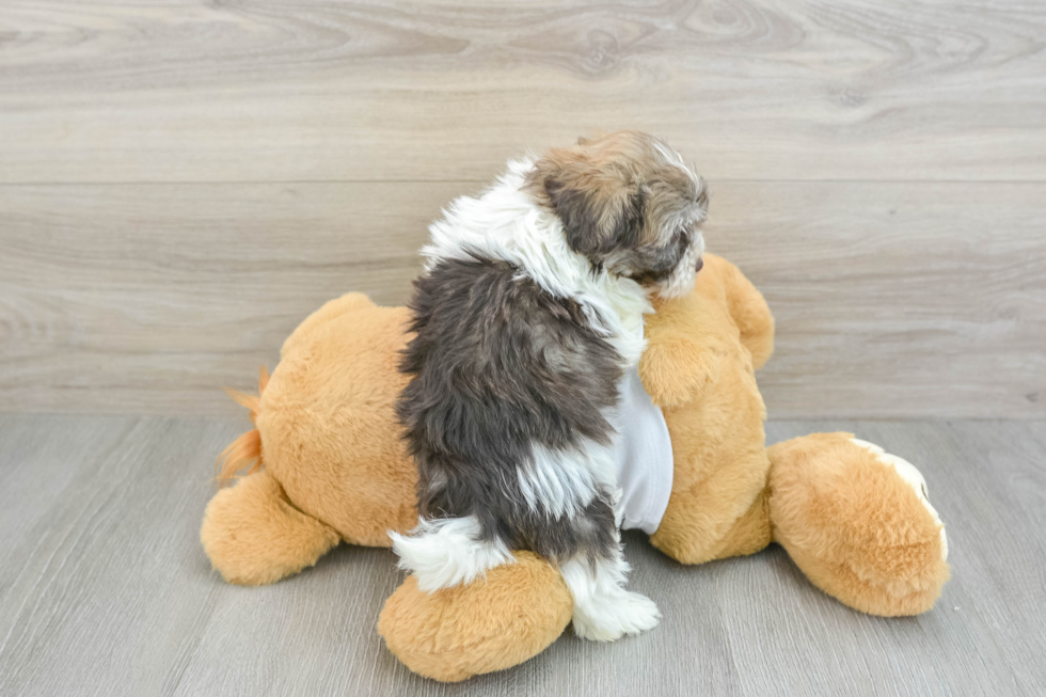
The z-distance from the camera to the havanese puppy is 55 cm.
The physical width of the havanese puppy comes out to 15 cm.
